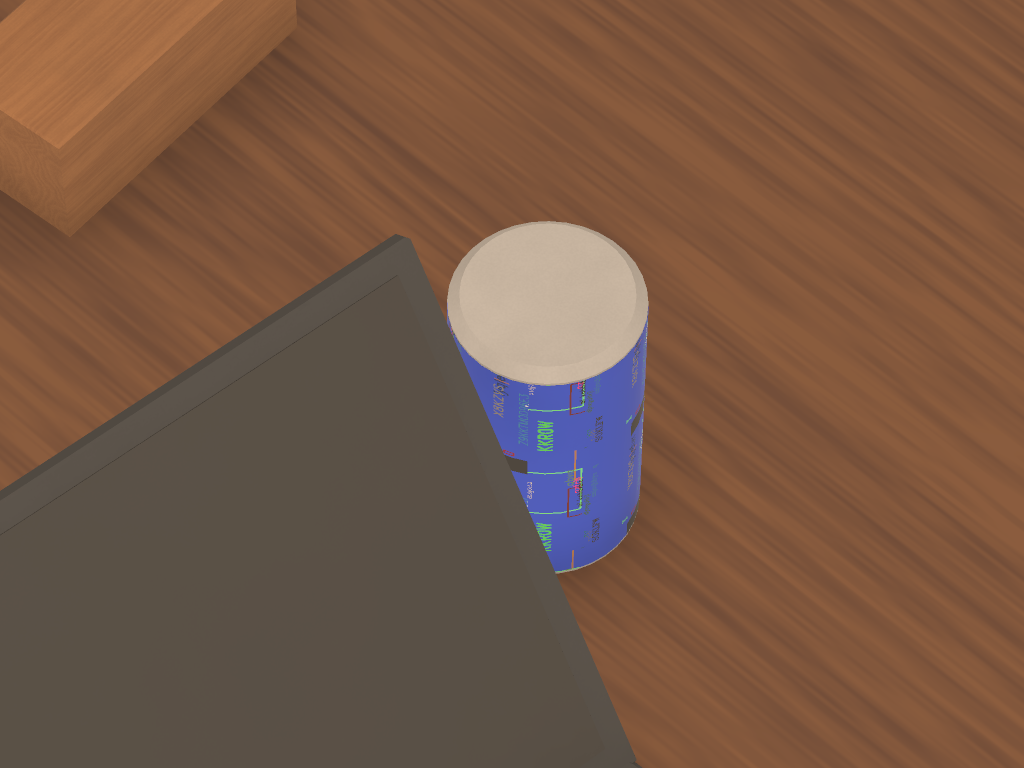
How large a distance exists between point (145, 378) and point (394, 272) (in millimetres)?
214

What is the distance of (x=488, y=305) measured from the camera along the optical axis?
1500 mm

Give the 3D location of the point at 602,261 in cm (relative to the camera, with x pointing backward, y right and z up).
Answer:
(-151.1, 3.0, 4.0)

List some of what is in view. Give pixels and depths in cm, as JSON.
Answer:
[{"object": "can", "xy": [559, 376], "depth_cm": 148.7}]

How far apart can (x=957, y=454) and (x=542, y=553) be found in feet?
0.63

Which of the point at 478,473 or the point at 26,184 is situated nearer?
the point at 478,473

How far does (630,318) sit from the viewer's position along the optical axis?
4.912 ft

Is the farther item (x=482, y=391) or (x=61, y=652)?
(x=482, y=391)

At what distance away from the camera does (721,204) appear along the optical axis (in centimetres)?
167.7

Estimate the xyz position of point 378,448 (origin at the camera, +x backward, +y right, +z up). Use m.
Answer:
(-1.451, -0.042, -0.020)

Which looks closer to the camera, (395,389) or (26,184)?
(395,389)

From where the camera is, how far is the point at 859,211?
1.68 metres

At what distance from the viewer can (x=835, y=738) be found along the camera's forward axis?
1548 mm

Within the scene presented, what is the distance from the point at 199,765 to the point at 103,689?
4.5 cm

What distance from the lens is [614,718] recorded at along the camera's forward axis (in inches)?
59.91

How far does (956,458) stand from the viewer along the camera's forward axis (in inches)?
63.52

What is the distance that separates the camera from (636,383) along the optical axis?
1519 mm

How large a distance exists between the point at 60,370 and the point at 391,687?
8.94 inches
